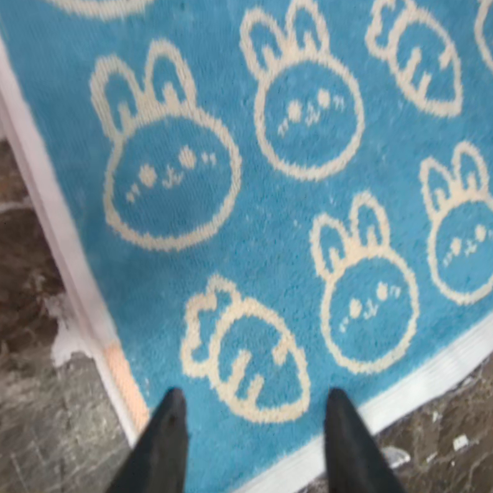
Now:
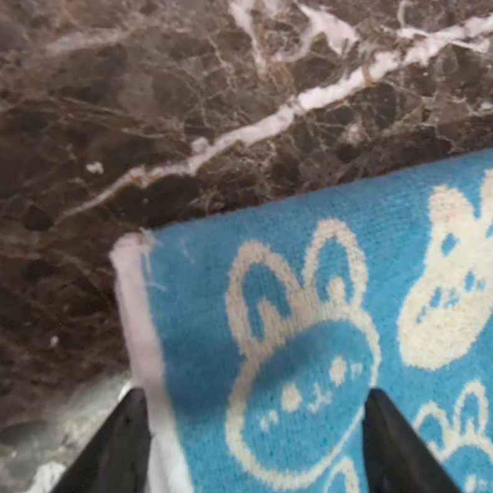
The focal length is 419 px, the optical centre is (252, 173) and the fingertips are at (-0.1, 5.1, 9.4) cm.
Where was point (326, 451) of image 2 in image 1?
out of view
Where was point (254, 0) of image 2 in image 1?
out of view
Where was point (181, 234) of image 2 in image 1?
out of view
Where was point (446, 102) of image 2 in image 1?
out of view
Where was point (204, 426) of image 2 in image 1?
out of view
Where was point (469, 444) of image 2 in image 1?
[313, 59]
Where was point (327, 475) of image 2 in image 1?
[139, 36]
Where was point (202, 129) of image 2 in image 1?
out of view
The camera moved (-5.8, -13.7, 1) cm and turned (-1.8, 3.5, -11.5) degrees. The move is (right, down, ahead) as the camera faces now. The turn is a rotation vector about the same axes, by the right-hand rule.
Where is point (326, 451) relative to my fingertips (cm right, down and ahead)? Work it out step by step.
Match in image 1: out of view, so can't triangulate
Estimated depth ~ 11.9 cm
Right of the camera ~ 2.1 cm
Down from the camera ~ 7.4 cm
Offset = (right, down, depth) - fingertips = (2.1, 7.4, 11.9) - (-0.1, 5.1, 9.4) = (2.2, 2.3, 2.5) cm
Between the fingers? no
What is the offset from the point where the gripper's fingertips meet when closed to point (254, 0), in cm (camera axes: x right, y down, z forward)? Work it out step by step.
Match in image 1: out of view, so can't triangulate
Estimated depth ~ 11.2 cm
Right of the camera ~ 0.1 cm
Down from the camera ~ -4.3 cm
Offset = (right, down, depth) - fingertips = (0.1, -4.3, 11.2) - (-0.1, 5.1, 9.4) = (0.2, -9.4, 1.8) cm
Between the fingers? no
